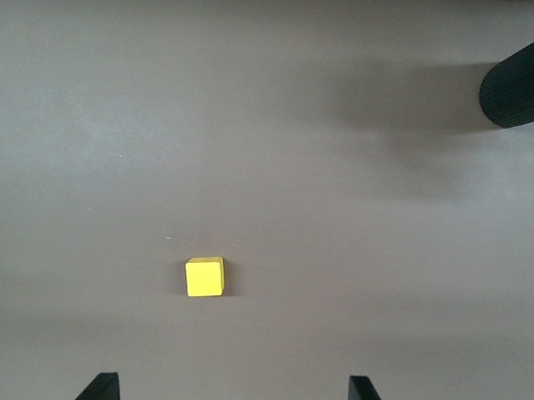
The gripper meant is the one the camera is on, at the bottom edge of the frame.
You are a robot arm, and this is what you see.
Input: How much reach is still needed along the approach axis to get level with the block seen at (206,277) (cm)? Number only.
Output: 39.1
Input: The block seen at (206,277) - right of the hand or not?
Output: No.
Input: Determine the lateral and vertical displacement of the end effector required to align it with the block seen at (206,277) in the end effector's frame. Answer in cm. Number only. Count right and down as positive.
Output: (-6.7, 3.4)
